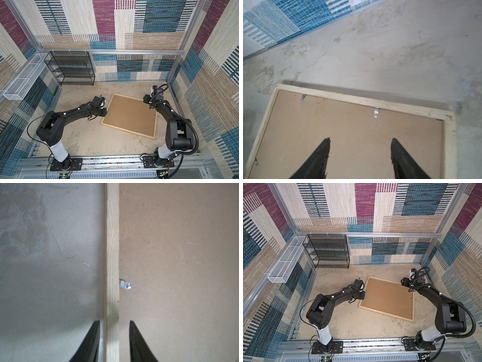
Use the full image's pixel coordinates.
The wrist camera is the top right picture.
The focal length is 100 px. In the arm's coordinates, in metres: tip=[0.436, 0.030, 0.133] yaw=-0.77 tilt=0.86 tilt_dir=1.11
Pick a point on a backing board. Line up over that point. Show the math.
Backing board: at (358, 124)
Where the gripper would land: (378, 135)
Error right in the image ~ -0.044 m
Error up in the image ~ 0.020 m
Image right, in the arm's axes = (cos(yaw), sin(yaw)) = (cos(-0.77), sin(-0.77)) = (0.718, -0.696)
Image up, in the arm's axes = (-sin(yaw), cos(yaw)) = (0.696, 0.718)
Move = error right * image right + error up * image up = -0.044 * (0.718, -0.696) + 0.020 * (0.696, 0.718) = (-0.018, 0.045) m
Goal = tip + move = (0.436, 0.030) + (-0.018, 0.045) = (0.418, 0.075) m
Distance to move = sqrt((-0.018)**2 + 0.045**2) = 0.048 m
Lined up before the move (within 0.02 m)? 0.048 >= 0.02, so no
